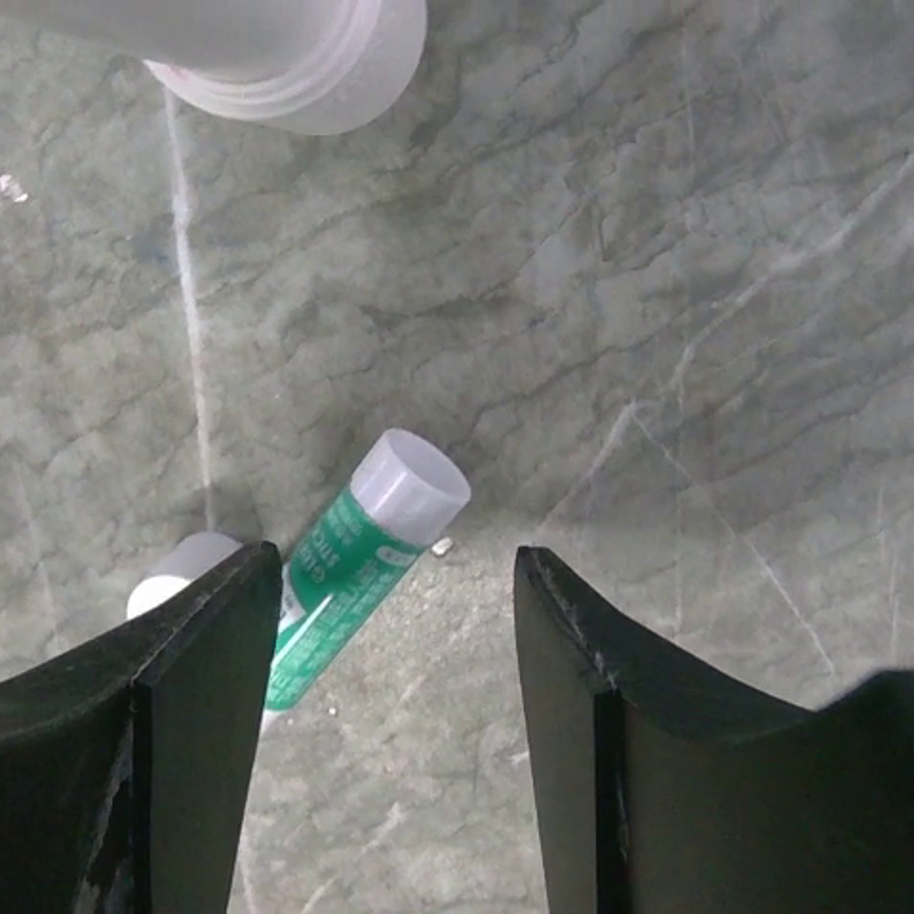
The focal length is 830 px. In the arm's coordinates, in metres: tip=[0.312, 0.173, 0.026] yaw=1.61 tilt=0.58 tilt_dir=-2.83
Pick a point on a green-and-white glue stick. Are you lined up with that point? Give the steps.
Green-and-white glue stick: pixel (404, 496)
Where the gripper would land: (396, 556)
Offset right in the image ≈ 0.001 m
Offset up in the image ≈ 0.012 m
Image right, in the arm's axes = (cos(yaw), sin(yaw)) = (cos(1.61), sin(1.61)) = (-0.039, 0.999)
Image up, in the arm's axes = (-sin(yaw), cos(yaw)) = (-0.999, -0.039)
Move = offset right × image right + offset up × image up = 0.001 × (-0.039, 0.999) + 0.012 × (-0.999, -0.039) = (-0.012, 0.001) m
New position = tip + move = (0.312, 0.173) + (-0.012, 0.001) = (0.300, 0.174) m
Length of the move = √((-0.012)² + 0.001²) = 0.012 m
Lined up (within 0.02 m)? 0.012 < 0.02, so yes
